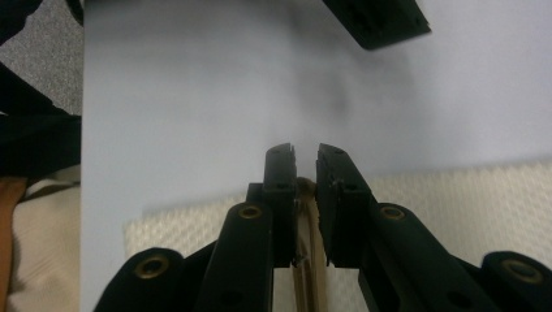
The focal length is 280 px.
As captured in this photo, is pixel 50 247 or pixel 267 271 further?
pixel 50 247

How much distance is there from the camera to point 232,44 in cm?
15.3

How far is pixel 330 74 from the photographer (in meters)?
0.15

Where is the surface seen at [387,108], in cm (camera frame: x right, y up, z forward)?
(5.8, 2.5, 14.7)

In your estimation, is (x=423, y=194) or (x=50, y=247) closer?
(x=423, y=194)

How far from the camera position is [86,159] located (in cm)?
14.1

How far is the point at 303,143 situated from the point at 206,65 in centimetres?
6.7

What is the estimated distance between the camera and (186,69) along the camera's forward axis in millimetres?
150

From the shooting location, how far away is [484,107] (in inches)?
5.79

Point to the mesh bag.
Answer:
[457, 195]

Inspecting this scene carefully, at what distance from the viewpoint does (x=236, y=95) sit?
0.15 m

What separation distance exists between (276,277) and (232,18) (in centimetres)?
13.6

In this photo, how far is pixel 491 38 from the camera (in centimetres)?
15.5

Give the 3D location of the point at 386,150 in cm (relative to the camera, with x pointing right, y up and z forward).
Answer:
(5.6, 0.3, 14.3)

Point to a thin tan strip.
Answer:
[306,215]

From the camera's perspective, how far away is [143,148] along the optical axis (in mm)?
142

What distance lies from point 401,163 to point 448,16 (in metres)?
0.09

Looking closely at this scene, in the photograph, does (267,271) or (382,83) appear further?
(382,83)

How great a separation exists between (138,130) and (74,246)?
11.0cm
